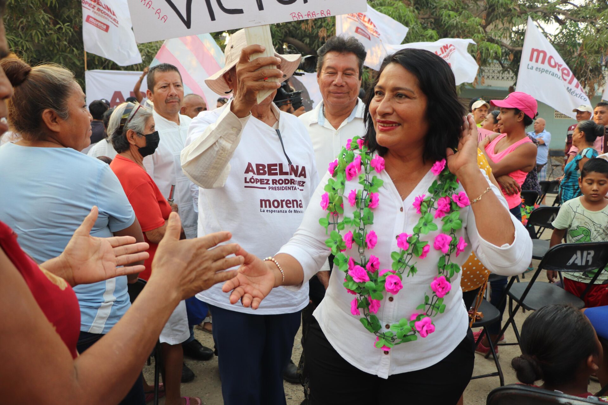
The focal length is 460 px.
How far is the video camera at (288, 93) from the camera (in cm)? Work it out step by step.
Endpoints: (285, 80), (295, 110)
Physical span ≈ 21.9 cm
Span in the image = √((295 − 285)² + (110 − 80)²) = 32 px
Depth = focal length × physical span ÷ span in the image = 460 × 21.9 ÷ 32 = 314.8 cm
